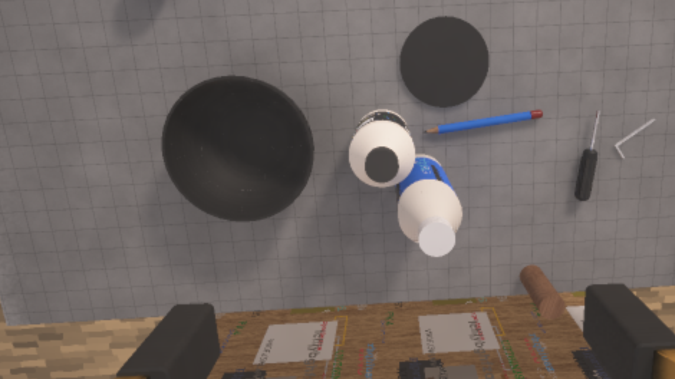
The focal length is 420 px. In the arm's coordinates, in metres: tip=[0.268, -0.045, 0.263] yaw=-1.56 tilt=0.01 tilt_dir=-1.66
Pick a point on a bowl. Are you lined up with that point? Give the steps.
Bowl: at (237, 148)
Where the gripper would land: (389, 128)
Offset right in the image ≈ -0.177 m
Offset up in the image ≈ -0.032 m
Image right, in the arm's axes = (cos(yaw), sin(yaw)) = (cos(-1.56), sin(-1.56)) = (0.011, -1.000)
Image up, in the arm's axes = (-sin(yaw), cos(yaw)) = (1.000, 0.011)
Move = offset right × image right + offset up × image up = -0.177 × (0.011, -1.000) + (-0.032) × (1.000, 0.011) = (-0.034, 0.177) m
Goal = tip + move = (0.268, -0.045) + (-0.034, 0.177) = (0.234, 0.132) m
Distance to move = √((-0.034)² + 0.177²) = 0.180 m
Lined up (within 0.02 m)? 0.180 ≥ 0.02, so no
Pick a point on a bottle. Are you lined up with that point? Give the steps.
Bottle: at (382, 150)
Where the gripper would land: (389, 128)
Offset right in the image ≈ -0.007 m
Offset up in the image ≈ -0.013 m
Image right, in the arm's axes = (cos(yaw), sin(yaw)) = (cos(-1.56), sin(-1.56)) = (0.011, -1.000)
Image up, in the arm's axes = (-sin(yaw), cos(yaw)) = (1.000, 0.011)
Move = offset right × image right + offset up × image up = -0.007 × (0.011, -1.000) + (-0.013) × (1.000, 0.011) = (-0.013, 0.007) m
Goal = tip + move = (0.268, -0.045) + (-0.013, 0.007) = (0.255, -0.038) m
Distance to move = √((-0.013)² + 0.007²) = 0.015 m
Lined up (within 0.02 m)? 0.015 < 0.02, so yes
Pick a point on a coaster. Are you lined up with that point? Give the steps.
Coaster: at (444, 62)
Where the gripper would land: (389, 128)
Offset right in the image ≈ 0.066 m
Offset up in the image ≈ 0.056 m
Image right, in the arm's axes = (cos(yaw), sin(yaw)) = (cos(-1.56), sin(-1.56)) = (0.011, -1.000)
Image up, in the arm's axes = (-sin(yaw), cos(yaw)) = (1.000, 0.011)
Move = offset right × image right + offset up × image up = 0.066 × (0.011, -1.000) + 0.056 × (1.000, 0.011) = (0.057, -0.065) m
Goal = tip + move = (0.268, -0.045) + (0.057, -0.065) = (0.325, -0.110) m
Distance to move = √(0.057² + (-0.065)²) = 0.086 m
Lined up (within 0.02 m)? 0.086 ≥ 0.02, so no
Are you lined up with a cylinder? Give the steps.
Cylinder: at (542, 292)
Where the gripper would land: (389, 128)
Offset right in the image ≈ 0.165 m
Offset up in the image ≈ -0.205 m
Image right, in the arm's axes = (cos(yaw), sin(yaw)) = (cos(-1.56), sin(-1.56)) = (0.011, -1.000)
Image up, in the arm's axes = (-sin(yaw), cos(yaw)) = (1.000, 0.011)
Move = offset right × image right + offset up × image up = 0.165 × (0.011, -1.000) + (-0.205) × (1.000, 0.011) = (-0.203, -0.167) m
Goal = tip + move = (0.268, -0.045) + (-0.203, -0.167) = (0.065, -0.212) m
Distance to move = √((-0.203)² + (-0.167)²) = 0.263 m
Lined up (within 0.02 m)? 0.263 ≥ 0.02, so no
